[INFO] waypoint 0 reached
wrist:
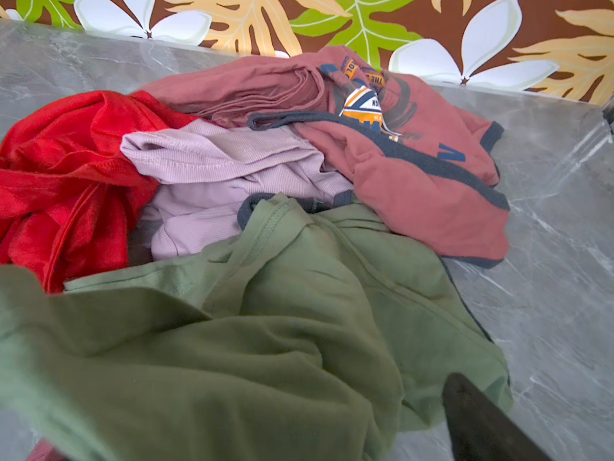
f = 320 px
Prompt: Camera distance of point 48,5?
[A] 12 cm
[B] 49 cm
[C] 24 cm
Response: B

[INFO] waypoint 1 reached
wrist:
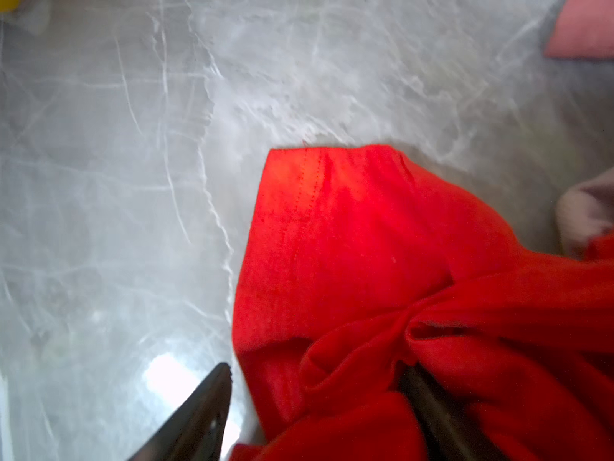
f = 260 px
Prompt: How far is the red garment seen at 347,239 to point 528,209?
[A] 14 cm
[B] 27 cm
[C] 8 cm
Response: C

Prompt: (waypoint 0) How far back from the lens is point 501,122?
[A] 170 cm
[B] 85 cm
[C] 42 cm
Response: C

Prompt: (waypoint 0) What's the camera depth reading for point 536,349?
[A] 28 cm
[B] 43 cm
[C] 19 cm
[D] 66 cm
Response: A

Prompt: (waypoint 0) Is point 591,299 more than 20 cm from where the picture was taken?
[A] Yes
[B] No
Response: A

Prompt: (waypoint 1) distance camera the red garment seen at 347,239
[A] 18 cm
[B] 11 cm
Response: B

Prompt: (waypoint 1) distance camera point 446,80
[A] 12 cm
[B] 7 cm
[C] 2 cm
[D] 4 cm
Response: A

